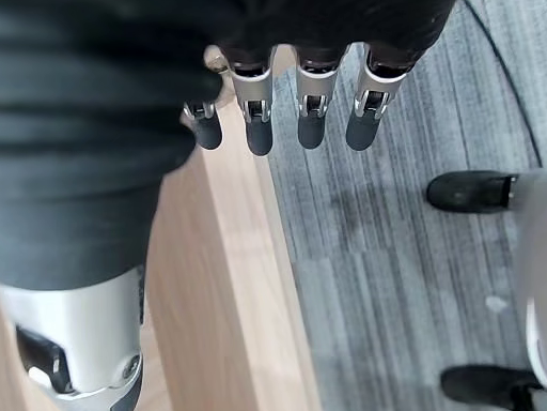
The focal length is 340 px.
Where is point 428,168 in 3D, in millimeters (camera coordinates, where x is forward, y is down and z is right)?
(599, -61, 259)

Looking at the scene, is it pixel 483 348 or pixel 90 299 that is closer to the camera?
pixel 90 299

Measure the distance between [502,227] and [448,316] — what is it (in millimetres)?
170

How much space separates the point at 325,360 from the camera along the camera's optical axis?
0.689m

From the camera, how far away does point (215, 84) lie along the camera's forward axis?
6.9 centimetres

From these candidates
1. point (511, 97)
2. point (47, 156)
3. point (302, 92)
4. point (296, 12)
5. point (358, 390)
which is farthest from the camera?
point (358, 390)

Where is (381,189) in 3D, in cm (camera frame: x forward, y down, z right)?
(62.9, -2.7, 19.3)

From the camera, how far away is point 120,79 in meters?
0.047

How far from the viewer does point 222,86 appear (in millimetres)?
73

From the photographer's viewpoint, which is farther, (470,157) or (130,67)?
(470,157)

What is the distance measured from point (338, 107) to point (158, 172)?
0.625 metres

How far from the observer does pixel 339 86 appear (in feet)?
2.105

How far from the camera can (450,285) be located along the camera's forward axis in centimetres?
59.7

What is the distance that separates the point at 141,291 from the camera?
2.87 inches

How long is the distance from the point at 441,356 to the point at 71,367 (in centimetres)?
68.1

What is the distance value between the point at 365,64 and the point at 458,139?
528 mm

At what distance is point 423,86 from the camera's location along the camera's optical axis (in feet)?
1.942

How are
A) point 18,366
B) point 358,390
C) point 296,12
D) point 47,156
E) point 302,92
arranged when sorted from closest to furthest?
point 47,156 < point 296,12 < point 302,92 < point 18,366 < point 358,390

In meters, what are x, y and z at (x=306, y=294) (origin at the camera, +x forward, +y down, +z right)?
(0.698, 0.184, 0.066)

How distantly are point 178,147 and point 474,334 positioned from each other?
0.670 meters

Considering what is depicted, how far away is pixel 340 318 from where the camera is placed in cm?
67.3

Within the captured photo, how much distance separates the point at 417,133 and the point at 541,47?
7.64 inches
